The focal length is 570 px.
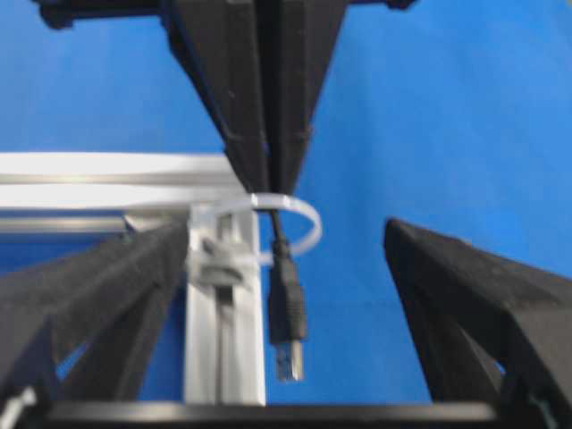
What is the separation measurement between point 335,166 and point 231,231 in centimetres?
8.7

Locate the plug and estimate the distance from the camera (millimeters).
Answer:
[288,313], 187 millimeters

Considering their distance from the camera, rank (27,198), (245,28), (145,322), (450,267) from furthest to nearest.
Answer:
(27,198), (245,28), (145,322), (450,267)

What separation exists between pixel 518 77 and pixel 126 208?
0.872ft

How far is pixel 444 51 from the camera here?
0.37m

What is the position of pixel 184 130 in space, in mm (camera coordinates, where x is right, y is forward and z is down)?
(-50, 313, -44)

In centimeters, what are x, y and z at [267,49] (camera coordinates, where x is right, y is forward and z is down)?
(-0.3, 19.3, -5.5)

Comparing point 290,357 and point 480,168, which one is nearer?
point 290,357

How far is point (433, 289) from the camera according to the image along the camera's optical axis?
11.7 cm

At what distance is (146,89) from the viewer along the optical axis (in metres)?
0.33

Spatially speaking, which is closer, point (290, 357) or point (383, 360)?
point (290, 357)

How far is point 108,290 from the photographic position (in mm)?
101

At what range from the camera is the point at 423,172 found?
31.2cm

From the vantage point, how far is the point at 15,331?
0.08 meters

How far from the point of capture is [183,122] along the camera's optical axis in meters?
0.32

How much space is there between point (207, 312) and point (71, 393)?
0.382 ft

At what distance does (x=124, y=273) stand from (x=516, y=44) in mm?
359

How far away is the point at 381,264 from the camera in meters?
0.28
